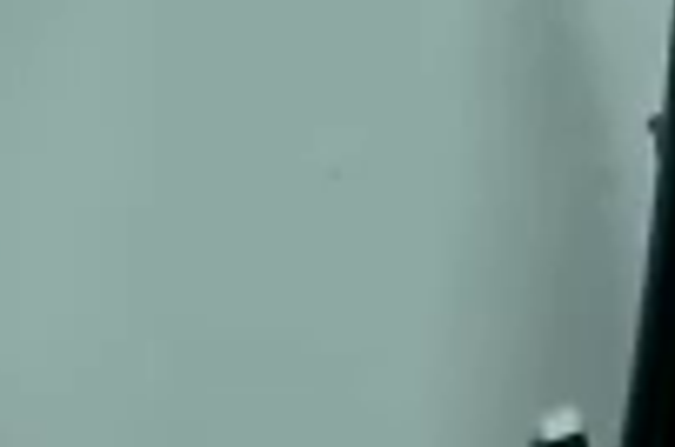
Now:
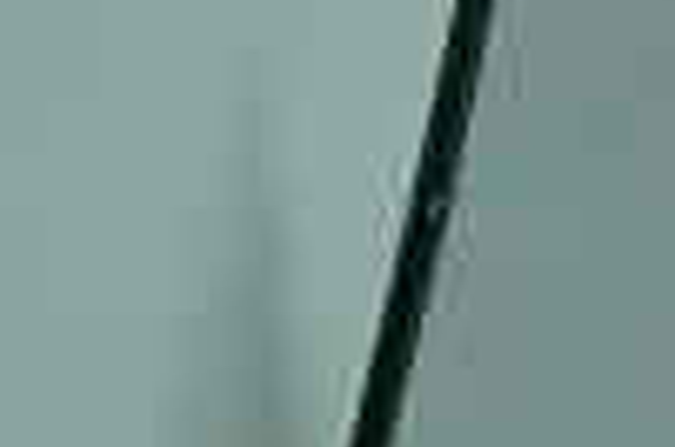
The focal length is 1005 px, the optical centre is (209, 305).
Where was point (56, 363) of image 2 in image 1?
[346, 77]
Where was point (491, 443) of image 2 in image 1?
out of view
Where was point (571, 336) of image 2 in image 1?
out of view
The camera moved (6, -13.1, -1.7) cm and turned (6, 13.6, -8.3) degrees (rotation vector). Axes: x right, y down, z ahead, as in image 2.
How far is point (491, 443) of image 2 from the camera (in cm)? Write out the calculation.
Same point in image 1: out of view, so can't triangulate
Depth by eye ≈ 26.3 cm
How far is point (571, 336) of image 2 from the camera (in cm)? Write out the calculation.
Same point in image 1: out of view, so can't triangulate
Depth by eye ≈ 24.2 cm
